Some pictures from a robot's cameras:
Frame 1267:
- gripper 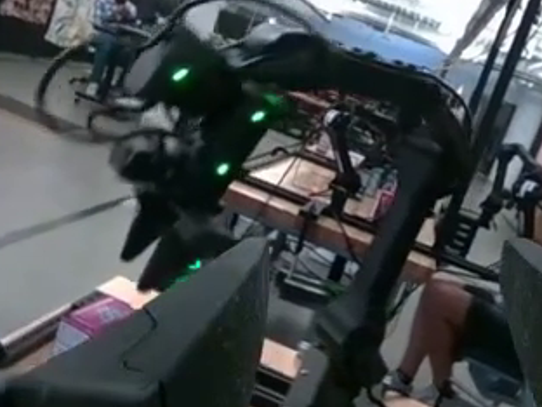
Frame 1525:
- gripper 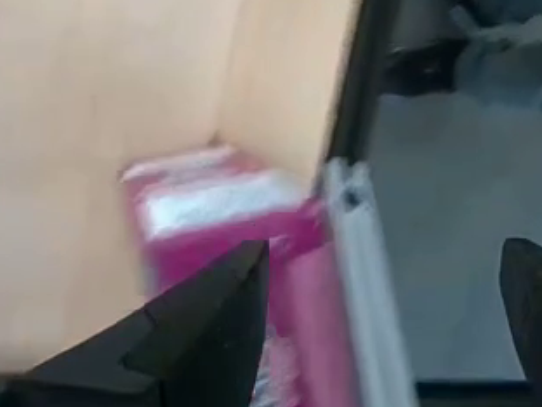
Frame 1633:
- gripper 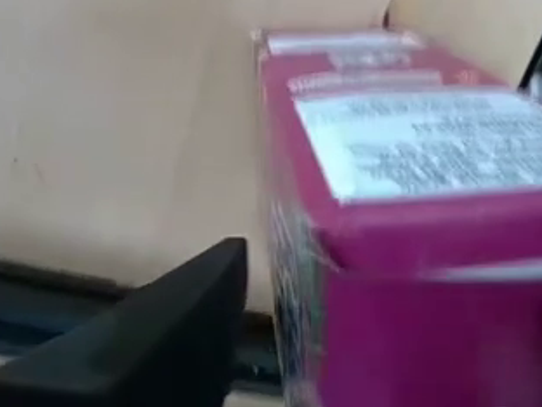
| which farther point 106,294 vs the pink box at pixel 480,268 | Point 106,294. |
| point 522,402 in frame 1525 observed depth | 1 foot. |
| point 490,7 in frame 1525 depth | 3 feet. |
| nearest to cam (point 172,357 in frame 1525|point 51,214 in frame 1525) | Point 172,357 in frame 1525. |
